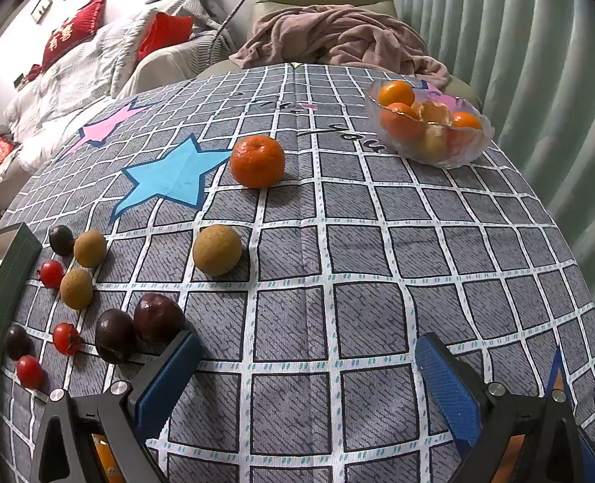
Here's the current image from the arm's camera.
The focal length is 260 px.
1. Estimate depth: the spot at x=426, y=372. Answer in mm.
88 mm.
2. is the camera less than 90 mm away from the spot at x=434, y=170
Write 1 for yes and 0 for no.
0
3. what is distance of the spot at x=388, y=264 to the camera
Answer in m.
0.137 m.
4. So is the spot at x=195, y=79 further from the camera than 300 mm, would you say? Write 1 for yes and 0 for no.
1
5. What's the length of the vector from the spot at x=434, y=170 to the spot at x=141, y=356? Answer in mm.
254 mm.
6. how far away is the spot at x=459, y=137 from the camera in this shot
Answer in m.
0.171 m.
